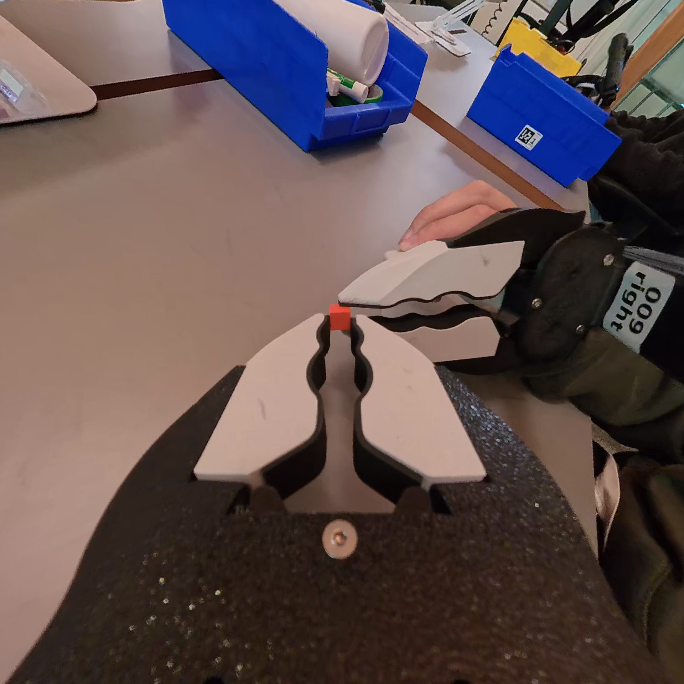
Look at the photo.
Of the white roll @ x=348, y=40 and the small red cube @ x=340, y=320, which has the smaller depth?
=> Should be the small red cube.
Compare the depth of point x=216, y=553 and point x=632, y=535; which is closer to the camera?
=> Point x=216, y=553, it seems.
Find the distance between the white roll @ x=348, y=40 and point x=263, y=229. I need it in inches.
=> Roughly 11.8 in in a straight line.
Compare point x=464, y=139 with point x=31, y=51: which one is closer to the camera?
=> Point x=31, y=51 is the nearer one.
